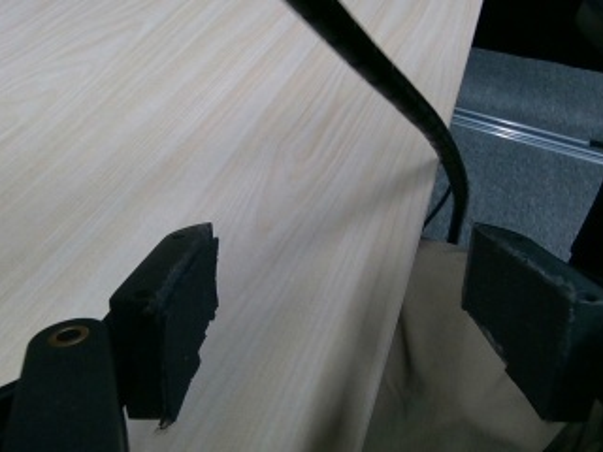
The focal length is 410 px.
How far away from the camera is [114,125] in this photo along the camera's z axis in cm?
23.4

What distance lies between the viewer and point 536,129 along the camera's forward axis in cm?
129.0

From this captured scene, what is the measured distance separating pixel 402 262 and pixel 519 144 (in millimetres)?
1257

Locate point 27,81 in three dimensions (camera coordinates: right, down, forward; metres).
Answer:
(-0.172, -0.091, 0.257)

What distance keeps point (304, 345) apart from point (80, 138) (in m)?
0.170

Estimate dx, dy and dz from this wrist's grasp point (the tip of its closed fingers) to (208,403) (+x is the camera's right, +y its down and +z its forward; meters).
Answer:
(-0.043, 0.055, 0.030)

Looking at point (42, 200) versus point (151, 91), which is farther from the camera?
point (151, 91)

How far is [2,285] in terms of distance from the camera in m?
0.170

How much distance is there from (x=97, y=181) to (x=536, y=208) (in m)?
1.141

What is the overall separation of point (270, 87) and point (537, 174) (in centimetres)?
114.2

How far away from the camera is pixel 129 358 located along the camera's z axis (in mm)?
70

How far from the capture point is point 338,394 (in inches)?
5.78

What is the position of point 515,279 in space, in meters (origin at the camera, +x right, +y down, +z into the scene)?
(0.044, 0.011, 0.084)

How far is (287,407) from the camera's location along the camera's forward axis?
0.471 feet

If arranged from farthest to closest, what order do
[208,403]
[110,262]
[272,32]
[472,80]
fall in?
[472,80]
[272,32]
[110,262]
[208,403]

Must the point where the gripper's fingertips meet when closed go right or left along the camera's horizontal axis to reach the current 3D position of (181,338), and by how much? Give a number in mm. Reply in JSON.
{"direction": "left", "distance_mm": 34}

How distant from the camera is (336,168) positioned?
0.219 meters

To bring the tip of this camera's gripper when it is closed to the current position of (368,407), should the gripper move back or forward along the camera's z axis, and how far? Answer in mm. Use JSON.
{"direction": "forward", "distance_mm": 31}

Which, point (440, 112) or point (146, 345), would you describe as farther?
point (440, 112)

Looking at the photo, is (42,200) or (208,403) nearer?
(208,403)

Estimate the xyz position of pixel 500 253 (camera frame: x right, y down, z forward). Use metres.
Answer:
(0.044, 0.006, 0.089)

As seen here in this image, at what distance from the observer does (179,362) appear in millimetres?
78

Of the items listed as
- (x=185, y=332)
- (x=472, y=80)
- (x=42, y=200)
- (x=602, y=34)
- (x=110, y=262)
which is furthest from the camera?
(x=472, y=80)

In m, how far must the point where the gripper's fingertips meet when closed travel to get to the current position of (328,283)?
0.064

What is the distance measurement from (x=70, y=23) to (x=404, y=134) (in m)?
0.259

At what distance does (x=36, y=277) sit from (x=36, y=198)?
4.8 centimetres

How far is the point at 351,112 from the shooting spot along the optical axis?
0.250 meters
